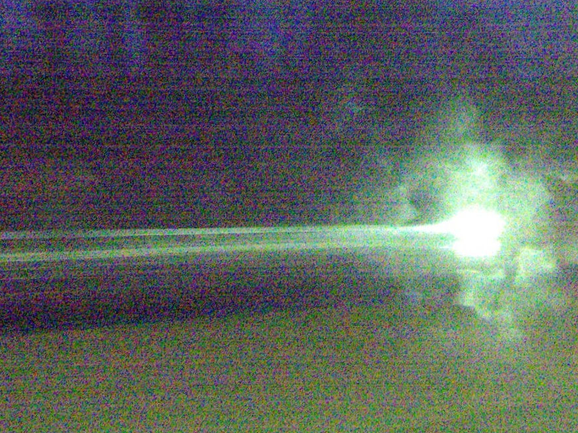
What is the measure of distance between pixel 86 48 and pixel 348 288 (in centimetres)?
4178

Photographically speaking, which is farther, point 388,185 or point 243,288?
point 388,185

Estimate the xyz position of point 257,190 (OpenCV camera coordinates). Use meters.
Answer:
(-1.97, -1.63, 43.36)

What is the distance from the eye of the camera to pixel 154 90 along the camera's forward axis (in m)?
41.6

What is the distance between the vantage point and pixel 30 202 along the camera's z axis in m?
36.2

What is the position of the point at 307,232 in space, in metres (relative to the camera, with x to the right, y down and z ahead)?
(1.15, 0.89, 38.28)

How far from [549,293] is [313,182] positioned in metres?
43.1

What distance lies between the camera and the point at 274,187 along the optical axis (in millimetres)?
44523

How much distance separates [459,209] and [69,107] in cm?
2827

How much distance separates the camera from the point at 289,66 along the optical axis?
6217 centimetres

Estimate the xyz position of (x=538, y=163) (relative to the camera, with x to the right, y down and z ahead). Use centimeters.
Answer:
(2225, -451, 5543)

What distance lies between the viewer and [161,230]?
110 feet

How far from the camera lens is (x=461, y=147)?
49.2m

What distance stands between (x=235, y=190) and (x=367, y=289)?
128ft

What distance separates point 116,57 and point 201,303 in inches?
2659

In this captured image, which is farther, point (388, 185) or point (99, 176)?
point (388, 185)

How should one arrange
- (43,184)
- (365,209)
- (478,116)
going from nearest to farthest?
(43,184) → (365,209) → (478,116)

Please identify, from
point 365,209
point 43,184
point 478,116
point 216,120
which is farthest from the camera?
point 478,116

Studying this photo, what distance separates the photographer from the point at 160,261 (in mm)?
18243

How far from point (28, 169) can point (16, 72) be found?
26.8ft

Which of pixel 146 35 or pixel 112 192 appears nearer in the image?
pixel 112 192

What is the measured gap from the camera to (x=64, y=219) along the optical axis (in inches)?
1401

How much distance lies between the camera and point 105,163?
41742 mm
